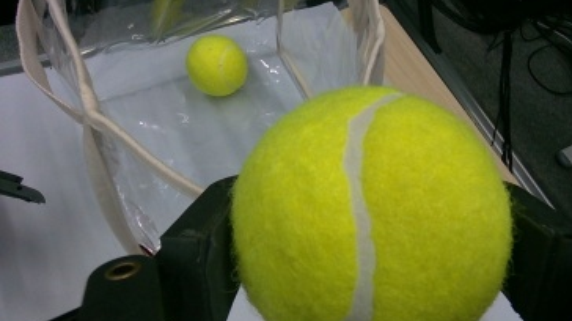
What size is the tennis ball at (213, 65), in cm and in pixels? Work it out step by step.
Real span ≈ 6.5 cm
Edge pixels: (186, 65), (247, 65)
Span in pixels = 247 − 186 = 61 px
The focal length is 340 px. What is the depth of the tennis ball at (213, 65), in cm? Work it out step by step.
Distance = focal length × real span / span in pixels = 340 × 6.5 / 61 = 36.2 cm
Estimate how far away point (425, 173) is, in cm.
6.2
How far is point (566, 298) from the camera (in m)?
0.070
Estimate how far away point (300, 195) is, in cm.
6.2
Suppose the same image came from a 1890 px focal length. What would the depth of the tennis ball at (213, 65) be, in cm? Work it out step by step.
Distance = focal length × real span / span in pixels = 1890 × 6.5 / 61 = 201.4 cm
